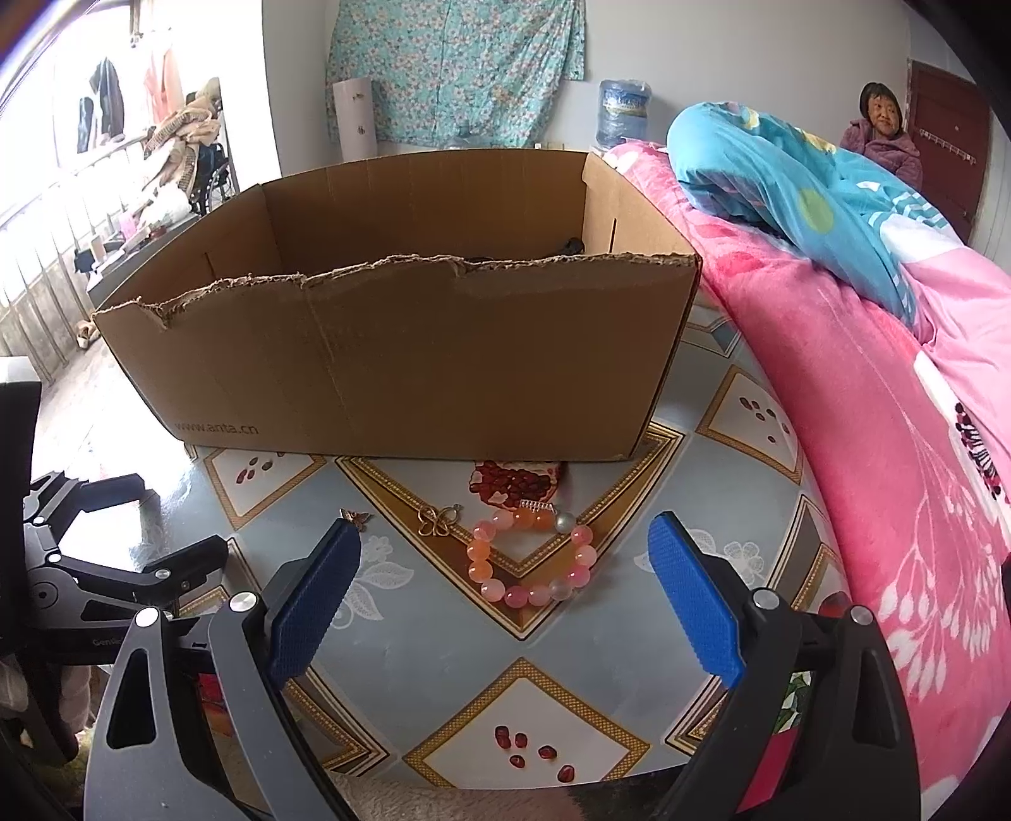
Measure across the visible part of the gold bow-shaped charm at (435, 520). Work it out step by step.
Real size ~ 1.9 cm
Edge pixels: (419, 520), (458, 520)
Size in pixels = 458 - 419 = 39 px
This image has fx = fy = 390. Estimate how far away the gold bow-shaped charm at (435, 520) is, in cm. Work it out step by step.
Distance from the camera = focal length * real size / size in pixels = 390 * 1.9 / 39 = 19.0 cm
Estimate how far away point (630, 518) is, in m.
0.173
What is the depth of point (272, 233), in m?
0.298
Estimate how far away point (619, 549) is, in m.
0.164
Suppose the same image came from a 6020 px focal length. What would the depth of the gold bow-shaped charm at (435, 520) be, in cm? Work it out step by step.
Distance from the camera = focal length * real size / size in pixels = 6020 * 1.9 / 39 = 293.3 cm
